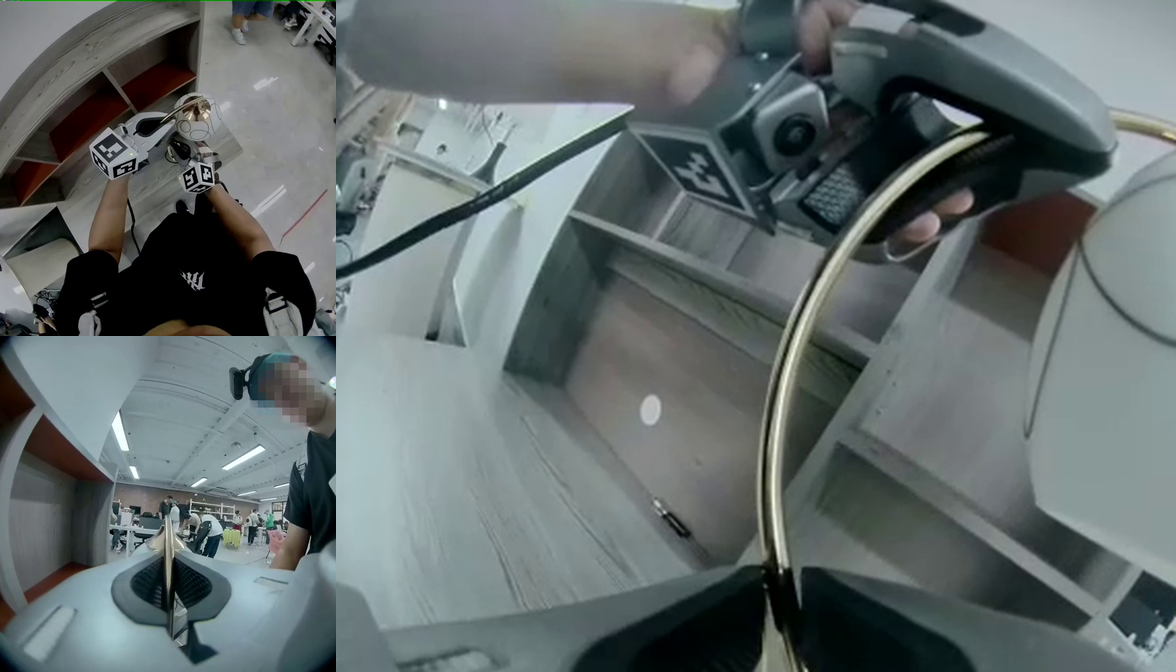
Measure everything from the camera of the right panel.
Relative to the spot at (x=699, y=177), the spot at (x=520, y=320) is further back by 38.3 centimetres.
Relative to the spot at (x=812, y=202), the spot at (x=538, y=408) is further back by 35.2 centimetres.
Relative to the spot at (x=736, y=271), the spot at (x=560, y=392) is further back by 12.8 centimetres.
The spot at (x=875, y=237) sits 15.0 centimetres from the camera.
